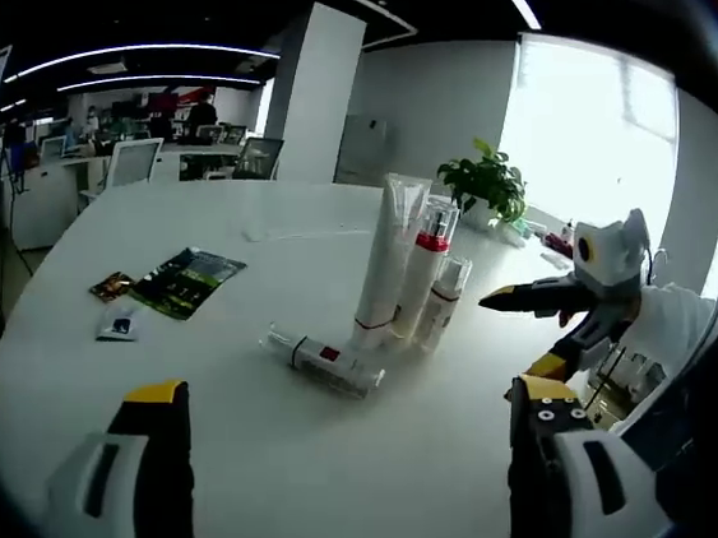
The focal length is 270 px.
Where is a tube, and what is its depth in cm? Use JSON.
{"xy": [397, 225], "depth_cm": 23.2}
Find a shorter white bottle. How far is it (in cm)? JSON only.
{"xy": [445, 292], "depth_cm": 26.1}
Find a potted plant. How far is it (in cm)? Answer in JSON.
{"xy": [485, 186], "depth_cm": 92.4}
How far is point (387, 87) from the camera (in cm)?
302.2
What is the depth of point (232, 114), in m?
4.919
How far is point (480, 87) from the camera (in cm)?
212.1
